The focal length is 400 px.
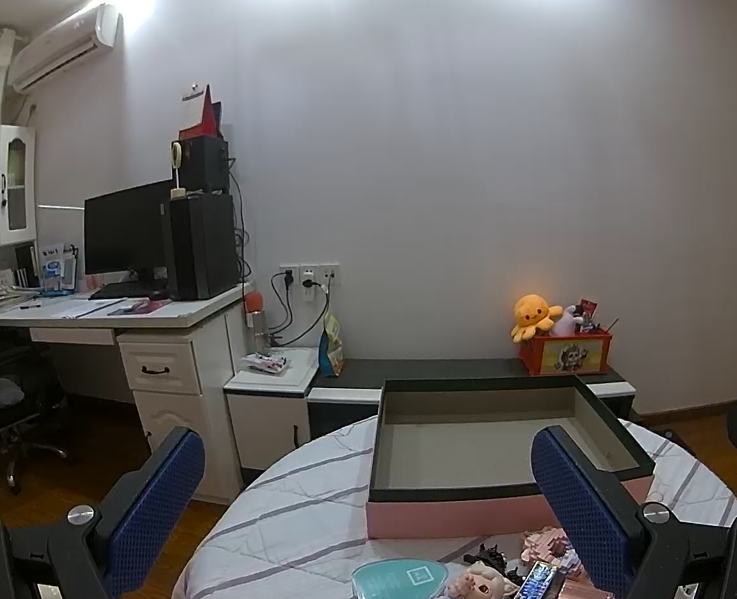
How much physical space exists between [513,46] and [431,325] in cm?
119.2

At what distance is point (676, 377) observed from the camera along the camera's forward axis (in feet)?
4.78

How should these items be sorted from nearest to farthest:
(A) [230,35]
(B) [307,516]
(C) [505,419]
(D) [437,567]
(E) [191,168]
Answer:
(D) [437,567] → (B) [307,516] → (C) [505,419] → (E) [191,168] → (A) [230,35]

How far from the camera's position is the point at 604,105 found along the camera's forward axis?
49.89 inches

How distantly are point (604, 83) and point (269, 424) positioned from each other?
6.139 ft

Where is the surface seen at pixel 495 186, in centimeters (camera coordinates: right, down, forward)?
(47.8, -42.7, 139.1)

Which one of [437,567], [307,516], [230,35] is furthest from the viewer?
[230,35]

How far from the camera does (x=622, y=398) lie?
1133 millimetres

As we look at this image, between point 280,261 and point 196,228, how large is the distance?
39.8 cm

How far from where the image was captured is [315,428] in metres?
1.28

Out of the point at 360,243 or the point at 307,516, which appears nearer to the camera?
the point at 307,516

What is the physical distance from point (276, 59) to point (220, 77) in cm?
25.6

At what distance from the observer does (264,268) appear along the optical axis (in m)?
1.54

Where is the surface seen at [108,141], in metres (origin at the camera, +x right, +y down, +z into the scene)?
(-1.254, -0.781, 1.501)

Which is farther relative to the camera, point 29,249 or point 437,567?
point 29,249

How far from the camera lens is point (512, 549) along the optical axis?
0.890ft

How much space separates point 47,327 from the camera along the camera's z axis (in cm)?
111.4

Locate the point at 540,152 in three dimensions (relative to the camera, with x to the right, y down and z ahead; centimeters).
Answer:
(66.1, -57.2, 134.4)

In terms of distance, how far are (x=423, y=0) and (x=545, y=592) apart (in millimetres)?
1772

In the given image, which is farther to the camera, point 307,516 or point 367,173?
point 367,173

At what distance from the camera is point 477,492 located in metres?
0.29

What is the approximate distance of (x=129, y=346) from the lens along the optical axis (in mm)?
1076

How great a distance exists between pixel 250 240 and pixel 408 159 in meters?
0.69
